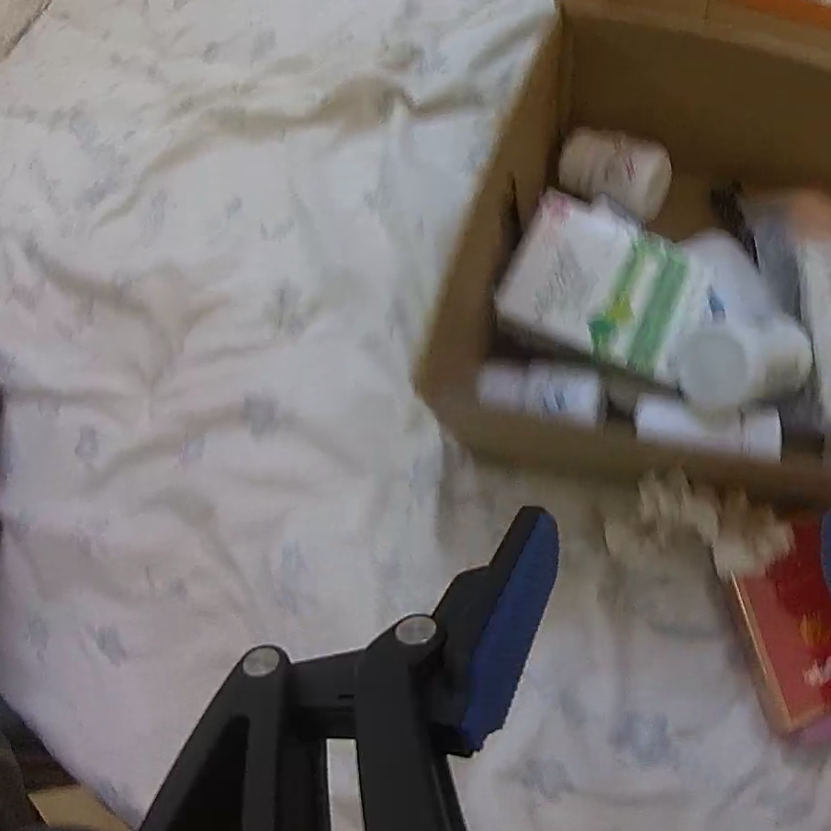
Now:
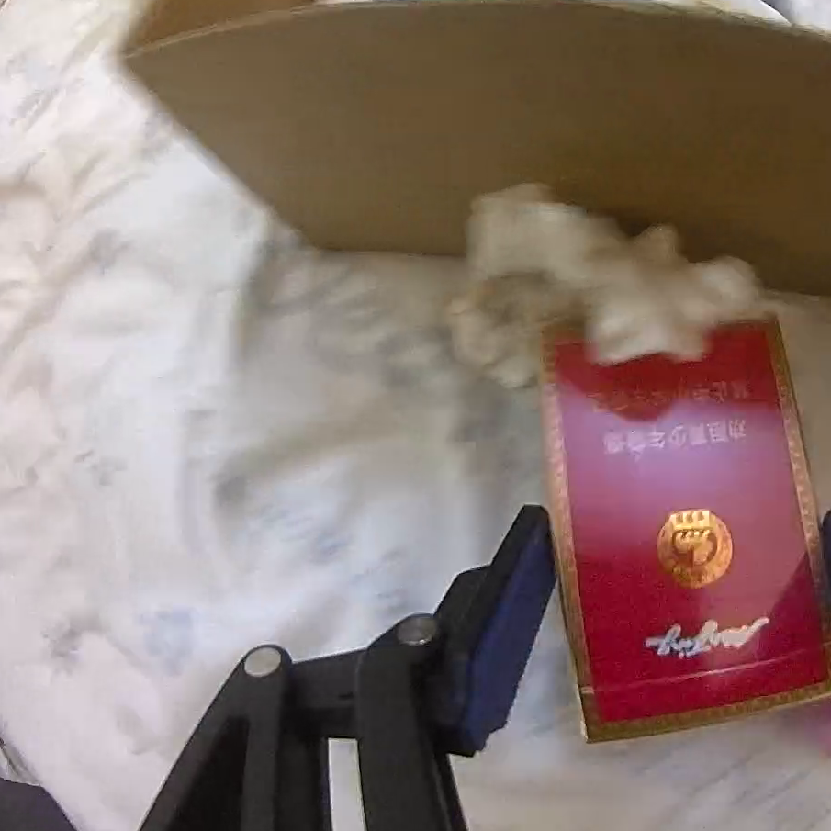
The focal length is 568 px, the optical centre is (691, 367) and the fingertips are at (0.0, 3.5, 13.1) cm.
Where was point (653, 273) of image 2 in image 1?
[742, 527]
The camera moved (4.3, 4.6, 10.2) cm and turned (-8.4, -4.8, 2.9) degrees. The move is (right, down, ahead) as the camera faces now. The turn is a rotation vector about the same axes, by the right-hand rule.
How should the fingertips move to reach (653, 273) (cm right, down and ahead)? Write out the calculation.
Same point in image 1: (742, 527)
Lens distortion: small
With the camera's turn undone = (742, 527) rotated by (8.4, 4.8, -2.9) degrees = (794, 437)
Parallax in y = 437 - 273 = 164 px
Pixels from centre = 437 - 367 = 70 px
Depth = (focal length · move down - pixels from centre · move ahead) / parallax = (568 · 4.6 - 70 · 10.2) / 164 = (2612.8 - 714) / 164 = 1898.8 / 164 = 11.6 cm
Right of the camera = (x - centre x) · depth / focal length = (653 - 691) · 11.6 / 568 = -0.8 cm
Down from the camera = (y - centre y) · depth / focal length = (273 - 367) · 11.6 / 568 = -1.9 cm
From the fingertips = (right, down, depth) - fingertips = (-0.8, -1.9, 11.6) - (0.0, 3.5, 13.1) = (-0.8, -5.4, -1.5) cm
Between the fingers? no
